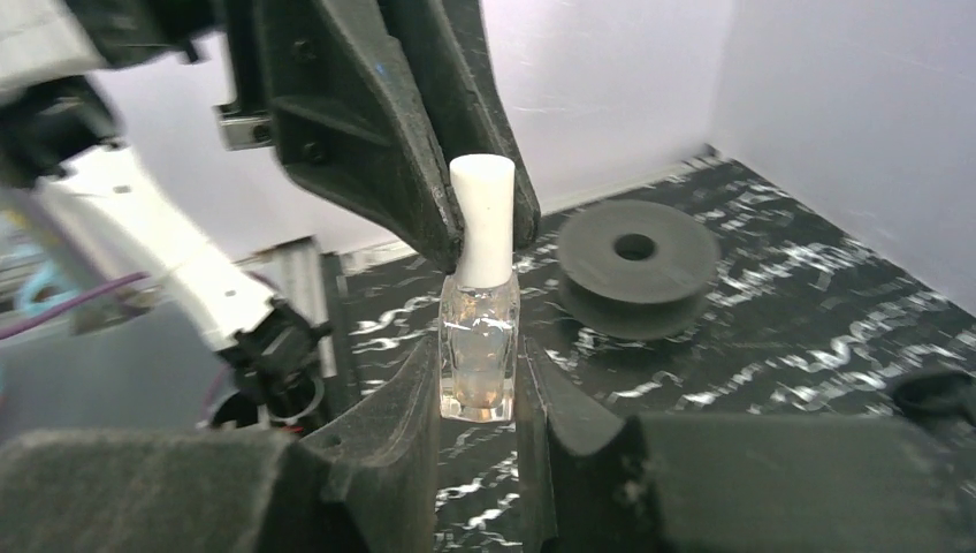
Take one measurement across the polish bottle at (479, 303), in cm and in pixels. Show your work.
True size ≈ 7.1 cm
Opposite edges: (471, 421), (491, 155)
Size in the image = √((491 − 471)² + (421 − 155)²) = 267 px
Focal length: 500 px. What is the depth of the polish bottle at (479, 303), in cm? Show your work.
Distance = focal length × true size ÷ size in the image = 500 × 7.1 ÷ 267 = 13.3 cm
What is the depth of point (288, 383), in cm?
49.8
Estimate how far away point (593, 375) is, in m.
0.576
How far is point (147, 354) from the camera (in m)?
0.666
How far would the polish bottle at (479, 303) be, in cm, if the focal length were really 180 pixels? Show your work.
Distance = focal length × true size ÷ size in the image = 180 × 7.1 ÷ 267 = 4.8 cm
